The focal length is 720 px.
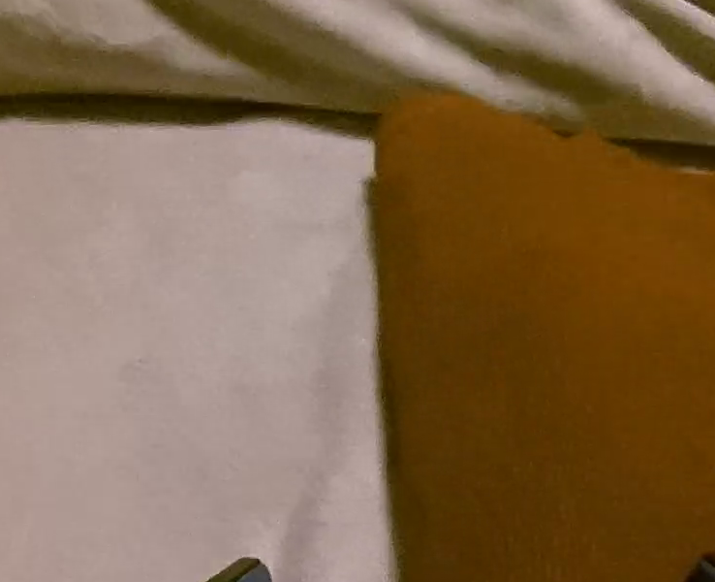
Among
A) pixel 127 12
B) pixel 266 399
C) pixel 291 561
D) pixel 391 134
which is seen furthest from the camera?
pixel 127 12

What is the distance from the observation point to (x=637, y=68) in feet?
1.030

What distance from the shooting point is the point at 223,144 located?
320mm

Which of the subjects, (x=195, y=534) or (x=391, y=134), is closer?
(x=195, y=534)

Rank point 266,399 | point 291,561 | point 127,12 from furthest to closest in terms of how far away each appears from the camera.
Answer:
1. point 127,12
2. point 266,399
3. point 291,561

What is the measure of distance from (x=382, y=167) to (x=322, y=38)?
3.09 inches

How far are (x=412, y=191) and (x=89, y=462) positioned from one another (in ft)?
0.441

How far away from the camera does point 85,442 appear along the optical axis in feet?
0.708

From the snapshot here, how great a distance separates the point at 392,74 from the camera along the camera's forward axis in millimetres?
315

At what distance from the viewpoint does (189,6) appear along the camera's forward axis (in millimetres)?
308

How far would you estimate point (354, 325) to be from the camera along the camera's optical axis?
254 mm

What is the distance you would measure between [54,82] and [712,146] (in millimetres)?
335

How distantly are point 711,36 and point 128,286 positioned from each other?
0.285 m

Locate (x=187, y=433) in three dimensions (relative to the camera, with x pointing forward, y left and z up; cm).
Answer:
(22.2, 5.4, -4.3)

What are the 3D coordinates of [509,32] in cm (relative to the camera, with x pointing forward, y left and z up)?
(31.0, -6.4, 11.9)

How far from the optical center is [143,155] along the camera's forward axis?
314mm

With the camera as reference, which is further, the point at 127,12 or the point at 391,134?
the point at 127,12

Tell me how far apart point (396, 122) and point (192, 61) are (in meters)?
0.110

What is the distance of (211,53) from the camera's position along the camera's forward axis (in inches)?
12.47

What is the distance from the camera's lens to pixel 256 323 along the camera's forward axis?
253 mm

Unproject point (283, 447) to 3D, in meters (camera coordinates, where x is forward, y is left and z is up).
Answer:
(0.220, 0.023, -0.048)
